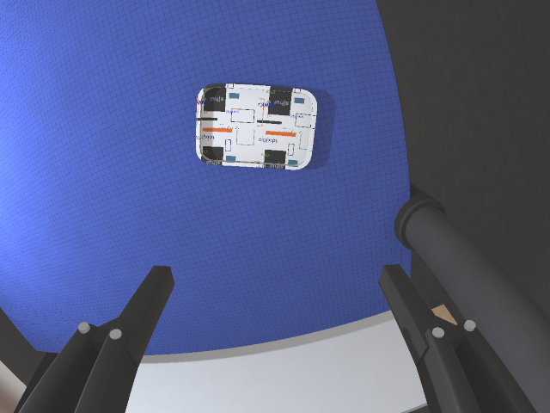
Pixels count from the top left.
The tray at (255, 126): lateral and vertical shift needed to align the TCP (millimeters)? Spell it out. Twenty-five millimetres to the left and forty-two millimetres up
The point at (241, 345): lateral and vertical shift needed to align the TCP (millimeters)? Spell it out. Sixty-seven millimetres to the left and three hundred sixty-nine millimetres down
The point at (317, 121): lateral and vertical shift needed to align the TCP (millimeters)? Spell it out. Fifty-two millimetres to the right and forty-seven millimetres up
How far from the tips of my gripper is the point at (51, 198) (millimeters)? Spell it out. Four hundred forty-three millimetres
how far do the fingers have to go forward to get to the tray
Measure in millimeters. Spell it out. Two hundred thirty-eight millimetres
